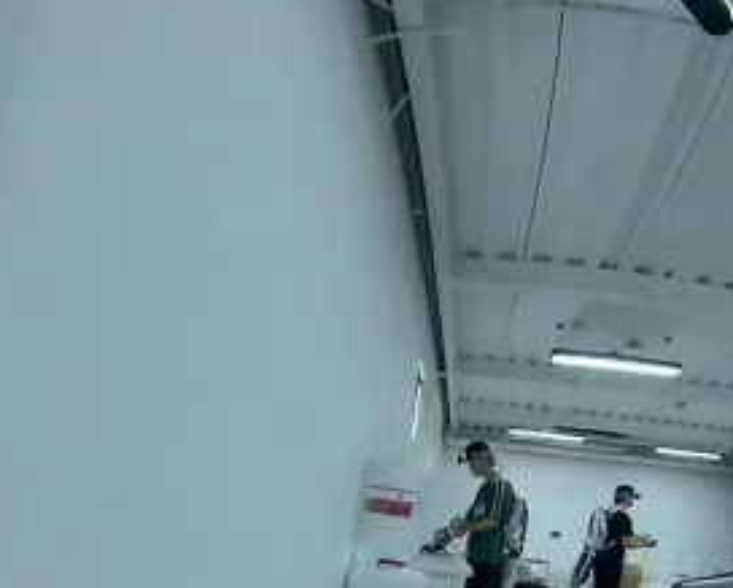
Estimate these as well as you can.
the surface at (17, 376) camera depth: 31 cm
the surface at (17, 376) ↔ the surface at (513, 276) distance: 279 cm
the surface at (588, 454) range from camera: 488 cm
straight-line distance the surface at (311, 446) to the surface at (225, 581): 45 cm
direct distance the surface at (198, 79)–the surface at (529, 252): 247 cm
